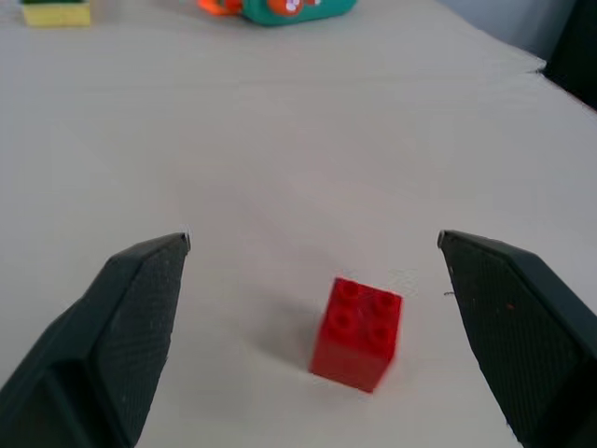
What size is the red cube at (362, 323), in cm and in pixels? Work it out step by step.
True size: about 4.2 cm
Opposite edges: (344, 384), (373, 288)
Size in the image = sqrt((373 - 344)^2 + (384 - 288)^2) = 100 px
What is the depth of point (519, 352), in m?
0.068
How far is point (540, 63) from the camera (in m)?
0.460
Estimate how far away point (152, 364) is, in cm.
7.5
